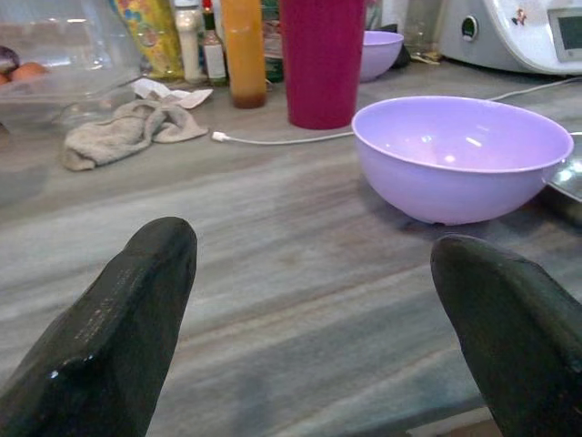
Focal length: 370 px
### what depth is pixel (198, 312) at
Looks like 199mm.

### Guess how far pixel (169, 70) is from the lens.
About 604mm.

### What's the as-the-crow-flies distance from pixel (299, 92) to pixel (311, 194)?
I get 161mm.

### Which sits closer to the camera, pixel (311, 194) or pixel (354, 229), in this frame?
Pretty sure it's pixel (354, 229).

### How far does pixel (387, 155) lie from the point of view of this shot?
Around 214mm.

